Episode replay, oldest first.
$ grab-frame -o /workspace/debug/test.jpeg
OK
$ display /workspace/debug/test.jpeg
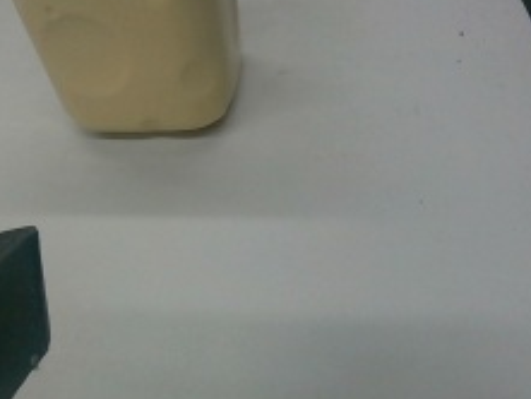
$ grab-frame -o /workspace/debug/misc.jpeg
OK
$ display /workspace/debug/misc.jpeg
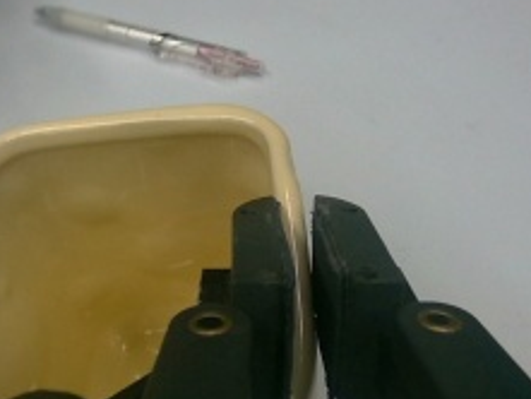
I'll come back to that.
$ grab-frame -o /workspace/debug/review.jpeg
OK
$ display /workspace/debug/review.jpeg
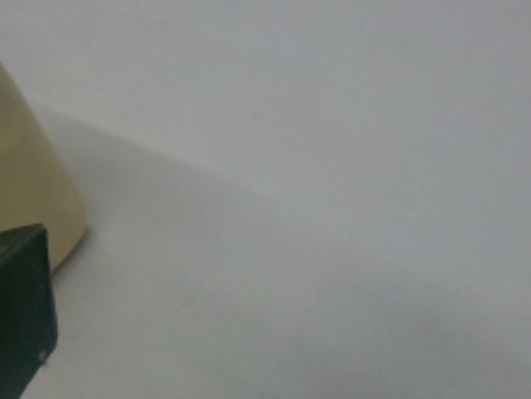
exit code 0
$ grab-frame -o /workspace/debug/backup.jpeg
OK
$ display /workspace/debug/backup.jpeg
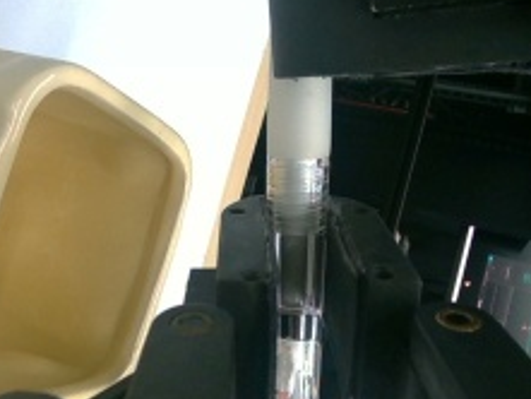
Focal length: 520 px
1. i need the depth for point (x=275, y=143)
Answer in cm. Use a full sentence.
Along the camera's viewing axis, point (x=275, y=143) is 9.6 cm out.
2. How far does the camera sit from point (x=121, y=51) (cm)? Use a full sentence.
The distance between the lens and point (x=121, y=51) is 29.6 cm.
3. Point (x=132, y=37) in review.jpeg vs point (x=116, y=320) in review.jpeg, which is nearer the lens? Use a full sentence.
For point (x=132, y=37) in review.jpeg versus point (x=116, y=320) in review.jpeg, closer to the camera is point (x=116, y=320) in review.jpeg.
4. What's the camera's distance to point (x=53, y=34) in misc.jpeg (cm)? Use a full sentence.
The scene depth at point (x=53, y=34) in misc.jpeg is 31.9 cm.
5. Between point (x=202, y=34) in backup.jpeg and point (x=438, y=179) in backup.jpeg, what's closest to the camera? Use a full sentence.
The nearer to the camera, of point (x=202, y=34) in backup.jpeg and point (x=438, y=179) in backup.jpeg, is point (x=202, y=34) in backup.jpeg.
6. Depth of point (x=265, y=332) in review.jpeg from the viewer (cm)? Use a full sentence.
Relative to the camera, point (x=265, y=332) in review.jpeg sits at a depth of 20.1 cm.
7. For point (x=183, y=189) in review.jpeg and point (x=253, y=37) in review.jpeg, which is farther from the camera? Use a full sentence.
Comparing point (x=183, y=189) in review.jpeg with point (x=253, y=37) in review.jpeg, the object at greater depth is point (x=253, y=37) in review.jpeg.
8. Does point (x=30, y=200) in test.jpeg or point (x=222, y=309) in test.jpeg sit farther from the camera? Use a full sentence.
Of the two, point (x=30, y=200) in test.jpeg and point (x=222, y=309) in test.jpeg, the farther is point (x=30, y=200) in test.jpeg.
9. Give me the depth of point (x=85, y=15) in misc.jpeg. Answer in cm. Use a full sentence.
Seen from the camera, point (x=85, y=15) in misc.jpeg lies at a depth of 32.6 cm.
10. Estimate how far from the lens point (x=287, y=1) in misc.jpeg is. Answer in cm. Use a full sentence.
Measured from the camera, point (x=287, y=1) in misc.jpeg is 32.7 cm away.
